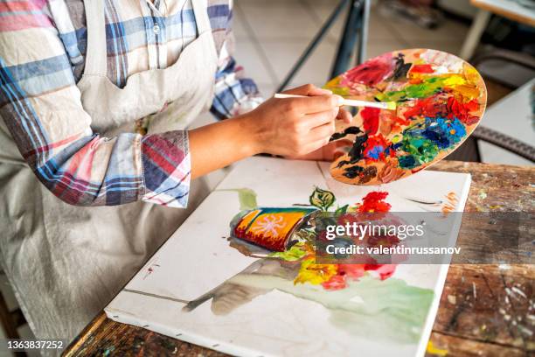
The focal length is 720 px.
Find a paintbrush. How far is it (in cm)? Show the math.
Position in the image: (351, 102)
Opposite edges: (274, 94), (395, 106)
Size in pixels = √((395 - 274)² + (106 - 94)²) = 122 px
Physical size ≈ 18.3 cm
Depth = focal length × physical size / size in pixels = 720 × 18.3 / 122 = 108.0 cm
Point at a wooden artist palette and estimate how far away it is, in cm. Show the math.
Position in the image: (415, 117)
Opposite edges: (331, 168), (471, 66)
Size in pixels = √((471 - 331)² + (168 - 66)²) = 173 px
Physical size ≈ 25.6 cm
Depth = focal length × physical size / size in pixels = 720 × 25.6 / 173 = 106.5 cm
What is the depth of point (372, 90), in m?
1.130
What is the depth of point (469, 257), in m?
0.942
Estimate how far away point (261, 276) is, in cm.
93.1
